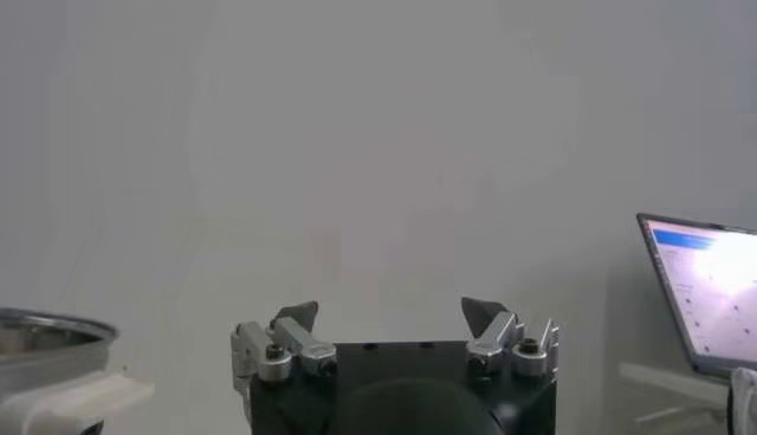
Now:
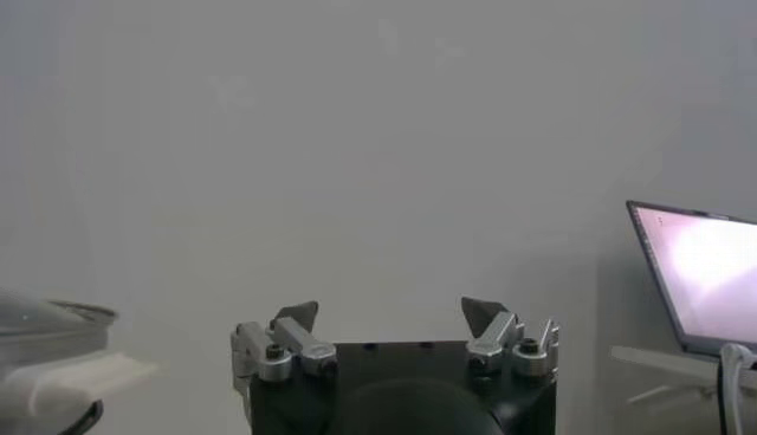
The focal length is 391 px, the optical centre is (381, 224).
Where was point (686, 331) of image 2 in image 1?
[697, 351]
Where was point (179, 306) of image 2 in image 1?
[185, 318]
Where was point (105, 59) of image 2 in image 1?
[117, 76]
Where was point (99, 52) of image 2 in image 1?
[112, 69]
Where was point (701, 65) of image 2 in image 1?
[717, 75]
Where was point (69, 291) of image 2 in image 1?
[80, 302]
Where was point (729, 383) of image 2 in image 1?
[739, 411]
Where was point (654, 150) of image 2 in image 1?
[666, 162]
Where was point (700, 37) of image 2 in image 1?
[716, 46]
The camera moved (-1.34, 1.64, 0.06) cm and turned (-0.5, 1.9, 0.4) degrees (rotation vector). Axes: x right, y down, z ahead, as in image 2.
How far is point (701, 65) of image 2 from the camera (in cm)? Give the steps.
Same point in image 1: (717, 75)
Lens distortion: small
With the camera's turn undone = (717, 75) rotated by (0.5, -1.9, -0.4) degrees = (695, 73)
Parallax in y = 73 - 65 = 8 px, too small to triangulate
Depth ≈ 78.4 cm
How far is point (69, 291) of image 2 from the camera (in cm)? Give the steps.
Same point in image 1: (80, 302)
Lens distortion: small
With the camera's turn undone = (80, 302) rotated by (0.5, -1.9, -0.4) degrees = (60, 303)
Parallax in y = 303 - 291 = 12 px
Pixels from centre = 303 - 224 = 79 px
Depth = (focal length × move down - pixels from centre × move ahead) / parallax = (391 × 1.64 - 79 × 0.06) / 12 = (641.24 - 4.74) / 12 = 636.5 / 12 = 53.0 cm
